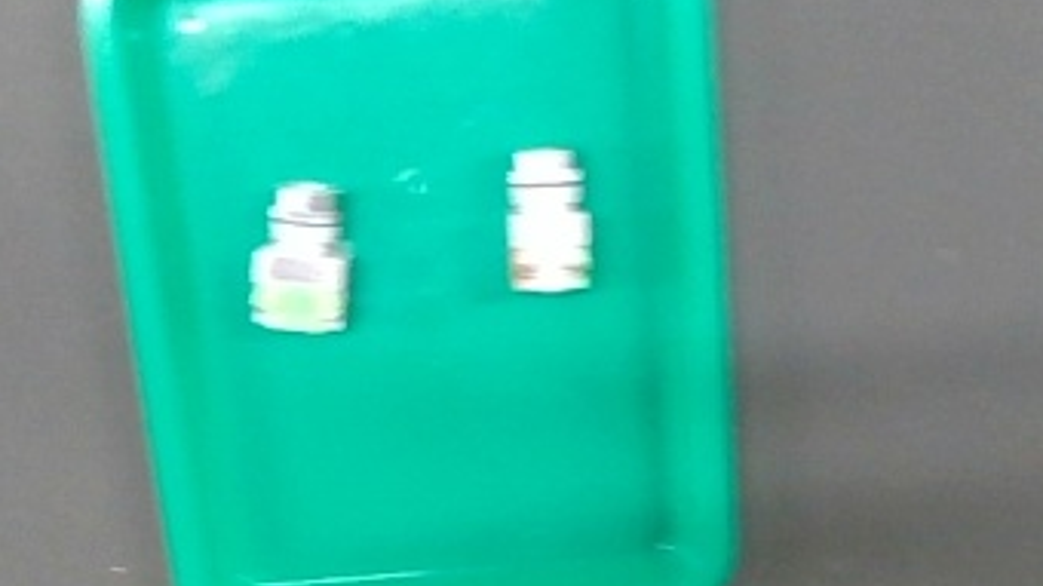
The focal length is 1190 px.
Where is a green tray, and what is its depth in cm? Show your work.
Pixel: (477, 464)
Edges: (128, 301), (723, 242)
Size in pixels = sqrt((723 - 128)^2 + (301 - 242)^2) = 598 px
Real size: about 26.4 cm
Depth = focal length * real size / size in pixels = 1190 * 26.4 / 598 = 52.5 cm
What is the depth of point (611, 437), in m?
0.570
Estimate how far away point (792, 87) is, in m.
0.535
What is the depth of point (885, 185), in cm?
54.6
